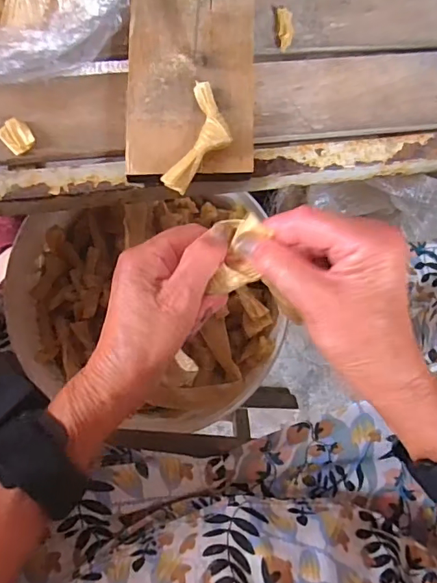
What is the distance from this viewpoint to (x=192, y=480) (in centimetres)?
30.3

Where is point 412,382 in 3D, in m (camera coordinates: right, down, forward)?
(0.097, 0.045, 0.234)

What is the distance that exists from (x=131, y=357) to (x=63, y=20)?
8.92 inches

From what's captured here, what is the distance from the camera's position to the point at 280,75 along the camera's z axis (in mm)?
338

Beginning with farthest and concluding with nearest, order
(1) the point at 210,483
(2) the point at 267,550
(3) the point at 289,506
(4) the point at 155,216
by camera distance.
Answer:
(4) the point at 155,216, (1) the point at 210,483, (3) the point at 289,506, (2) the point at 267,550

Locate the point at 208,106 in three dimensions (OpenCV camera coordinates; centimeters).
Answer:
(-0.6, -12.0, 29.8)

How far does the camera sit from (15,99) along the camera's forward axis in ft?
1.05

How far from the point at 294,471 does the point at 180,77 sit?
0.903 feet

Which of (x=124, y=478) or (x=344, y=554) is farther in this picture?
(x=124, y=478)

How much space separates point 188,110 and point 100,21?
0.286 feet

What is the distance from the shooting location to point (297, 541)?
0.819ft

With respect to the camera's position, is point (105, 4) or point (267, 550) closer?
point (267, 550)

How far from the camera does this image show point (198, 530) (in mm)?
260

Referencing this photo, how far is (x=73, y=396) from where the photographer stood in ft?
0.80

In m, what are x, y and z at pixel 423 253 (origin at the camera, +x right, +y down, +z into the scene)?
(0.187, -0.035, 0.424)

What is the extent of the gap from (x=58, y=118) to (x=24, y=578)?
289 mm

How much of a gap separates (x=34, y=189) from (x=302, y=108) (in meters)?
0.20

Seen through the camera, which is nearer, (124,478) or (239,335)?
(124,478)

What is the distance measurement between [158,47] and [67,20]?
0.06m

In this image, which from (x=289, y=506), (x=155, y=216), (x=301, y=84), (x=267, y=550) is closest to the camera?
(x=267, y=550)

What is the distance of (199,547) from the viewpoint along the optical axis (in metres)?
0.25

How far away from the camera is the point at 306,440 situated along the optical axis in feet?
1.06

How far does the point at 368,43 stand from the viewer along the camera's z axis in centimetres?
35.0
